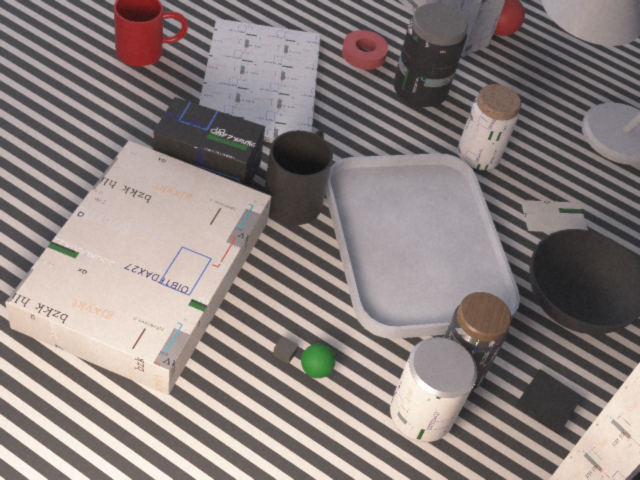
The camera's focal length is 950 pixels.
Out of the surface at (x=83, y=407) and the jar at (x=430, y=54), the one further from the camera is the jar at (x=430, y=54).
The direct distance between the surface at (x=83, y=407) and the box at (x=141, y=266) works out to 171 millimeters.
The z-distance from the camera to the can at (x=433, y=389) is 986 millimeters.
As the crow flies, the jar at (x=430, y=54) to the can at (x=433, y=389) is 536 millimeters.
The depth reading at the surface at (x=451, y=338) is 1055 millimeters.
